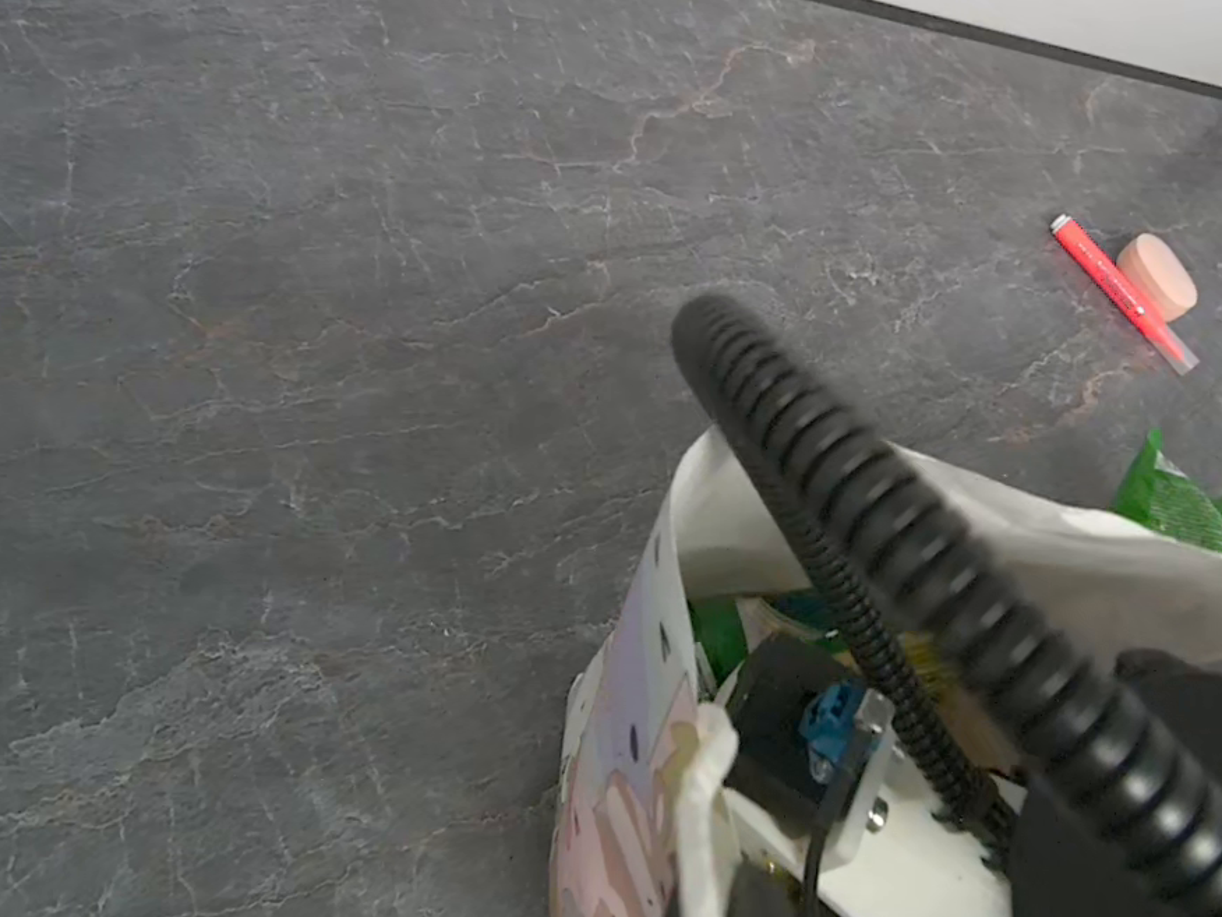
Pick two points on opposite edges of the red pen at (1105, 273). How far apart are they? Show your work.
Real size ≈ 13.5 cm
Edges: (1056, 218), (1191, 369)
Size in pixels = √((1191 − 1056)² + (369 − 218)²) = 203 px
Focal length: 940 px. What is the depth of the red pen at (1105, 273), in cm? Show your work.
Depth = focal length × real size / size in pixels = 940 × 13.5 / 203 = 62.5 cm
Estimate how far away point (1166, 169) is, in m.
0.76
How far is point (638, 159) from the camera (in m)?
0.54
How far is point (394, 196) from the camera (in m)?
0.47
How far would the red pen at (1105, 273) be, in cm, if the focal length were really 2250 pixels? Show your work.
Depth = focal length × real size / size in pixels = 2250 × 13.5 / 203 = 149.6 cm
